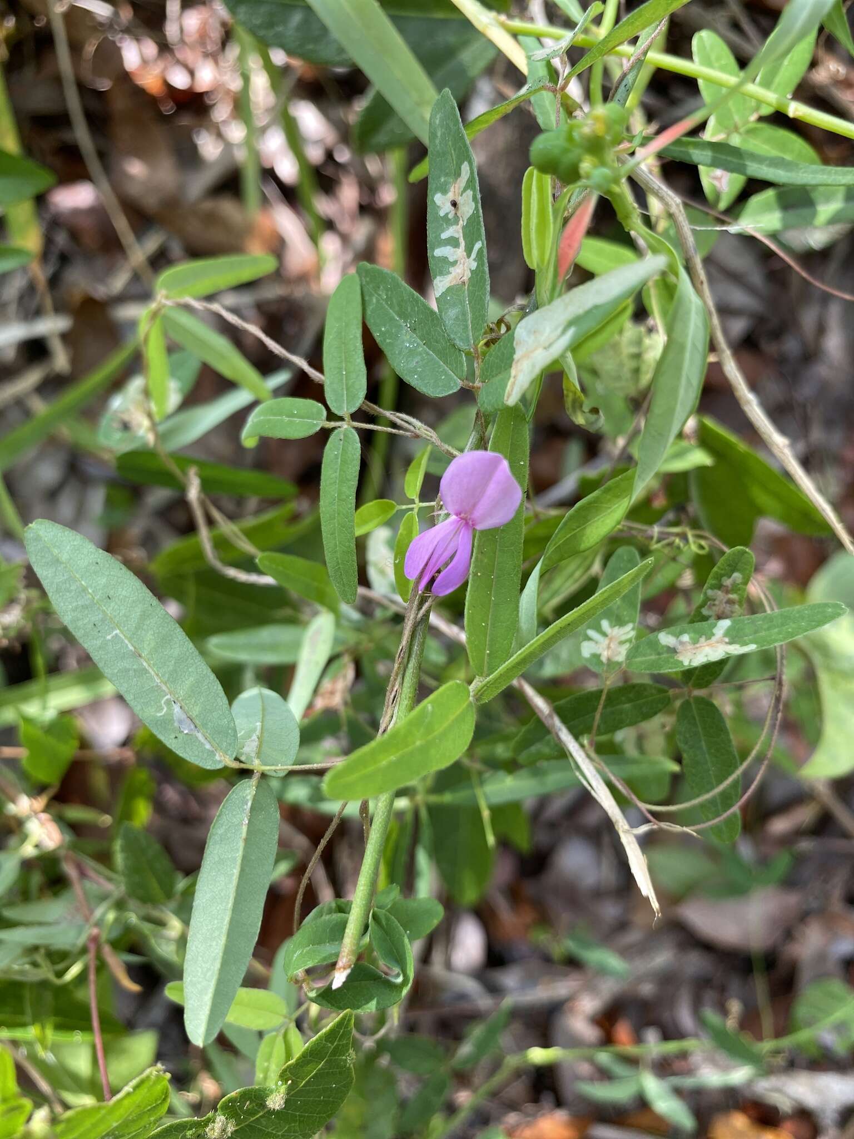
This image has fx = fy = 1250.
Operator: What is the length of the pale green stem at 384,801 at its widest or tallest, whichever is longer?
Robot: It's 5.6 cm long.
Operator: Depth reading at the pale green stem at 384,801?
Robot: 17.8 cm from the camera.
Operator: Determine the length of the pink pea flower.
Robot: I'd guess 2.1 cm.
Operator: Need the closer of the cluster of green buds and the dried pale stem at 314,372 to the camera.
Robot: It looks like the cluster of green buds is nearer.
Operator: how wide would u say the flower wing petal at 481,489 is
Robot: The flower wing petal at 481,489: about 1.0 cm.
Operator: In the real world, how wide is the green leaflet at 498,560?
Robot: It's about 0.7 cm across.
